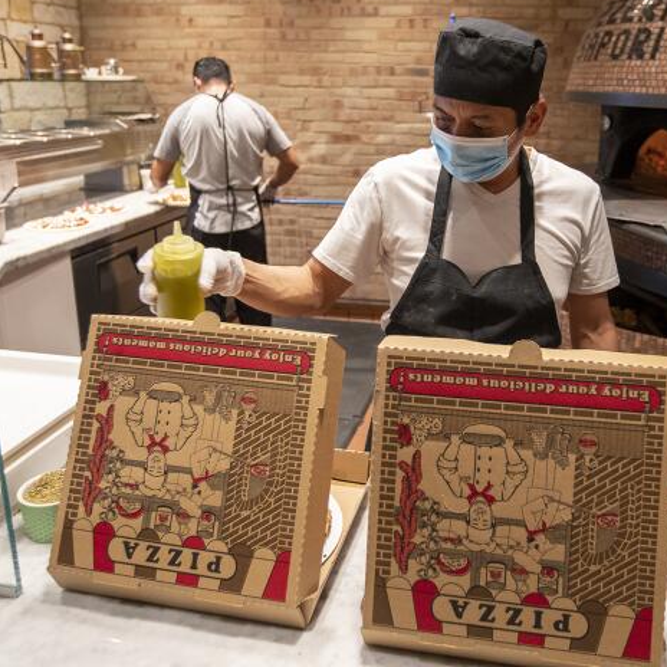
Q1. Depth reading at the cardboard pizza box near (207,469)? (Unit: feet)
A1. Its depth is about 3.3 feet.

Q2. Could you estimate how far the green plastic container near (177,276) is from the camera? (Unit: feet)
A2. 3.9 feet or so.

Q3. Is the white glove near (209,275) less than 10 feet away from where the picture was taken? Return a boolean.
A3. true

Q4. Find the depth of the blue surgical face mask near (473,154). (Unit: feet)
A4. It's about 4.7 feet away.

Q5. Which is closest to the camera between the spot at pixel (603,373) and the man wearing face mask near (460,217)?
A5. Pretty sure it's the spot at pixel (603,373).

